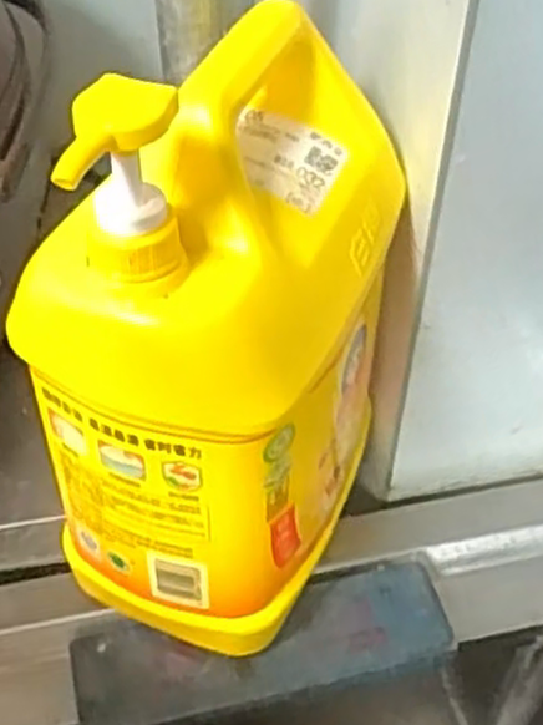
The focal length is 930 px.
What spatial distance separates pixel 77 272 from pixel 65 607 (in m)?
0.28

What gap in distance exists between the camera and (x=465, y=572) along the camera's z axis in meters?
0.58

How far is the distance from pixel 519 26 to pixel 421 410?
0.818 ft

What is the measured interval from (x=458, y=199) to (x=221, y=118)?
12.7cm

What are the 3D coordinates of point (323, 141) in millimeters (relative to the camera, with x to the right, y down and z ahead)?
(22, -97, 405)

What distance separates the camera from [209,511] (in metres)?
0.40

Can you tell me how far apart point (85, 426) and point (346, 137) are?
171 mm

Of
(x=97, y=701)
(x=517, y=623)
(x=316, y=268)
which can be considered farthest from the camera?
(x=517, y=623)

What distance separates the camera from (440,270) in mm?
452

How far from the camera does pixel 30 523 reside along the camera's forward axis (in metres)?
0.56

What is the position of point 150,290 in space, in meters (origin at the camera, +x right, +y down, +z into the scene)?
(-0.043, -0.025, 0.324)

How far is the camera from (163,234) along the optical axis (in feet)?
1.03

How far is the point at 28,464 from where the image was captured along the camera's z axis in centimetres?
58.9

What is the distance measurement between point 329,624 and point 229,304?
0.27m

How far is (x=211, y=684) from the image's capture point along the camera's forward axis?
0.50 meters

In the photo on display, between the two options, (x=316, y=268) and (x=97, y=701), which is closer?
(x=316, y=268)

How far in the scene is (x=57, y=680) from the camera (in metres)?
0.52

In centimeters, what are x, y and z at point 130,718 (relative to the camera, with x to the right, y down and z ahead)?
(-7.4, 18.3, 48.7)

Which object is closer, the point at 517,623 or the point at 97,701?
the point at 97,701

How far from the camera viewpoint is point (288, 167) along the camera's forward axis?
390mm

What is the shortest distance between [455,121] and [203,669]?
0.31 m

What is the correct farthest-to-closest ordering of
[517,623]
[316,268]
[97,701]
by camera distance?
[517,623] > [97,701] > [316,268]
